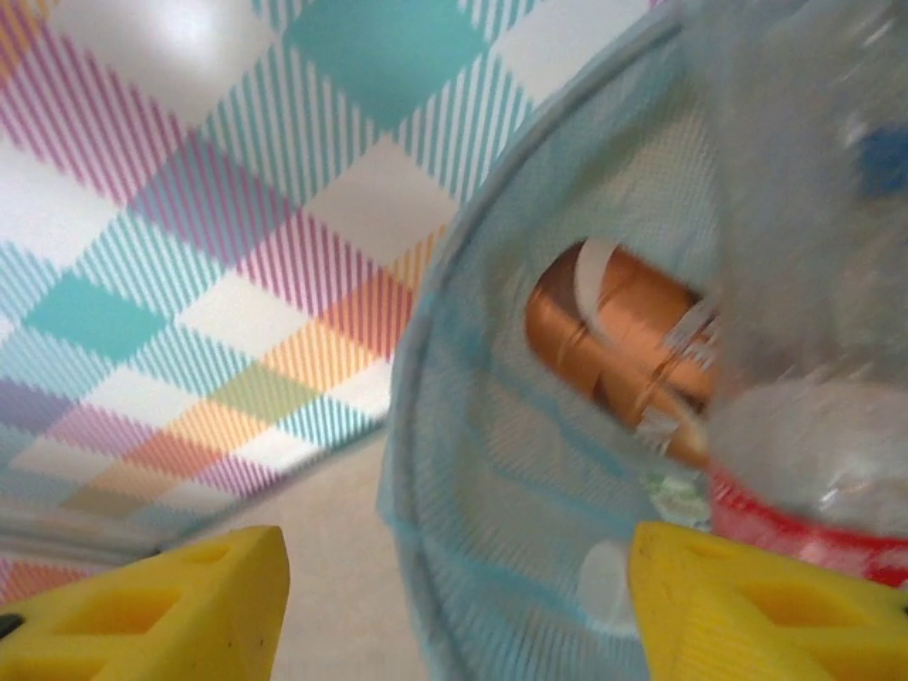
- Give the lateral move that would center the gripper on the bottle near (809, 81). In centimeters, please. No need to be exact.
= right 13
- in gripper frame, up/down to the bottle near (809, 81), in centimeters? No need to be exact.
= up 7
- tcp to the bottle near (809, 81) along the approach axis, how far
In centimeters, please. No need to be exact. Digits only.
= 15
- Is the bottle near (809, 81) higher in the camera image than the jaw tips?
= yes
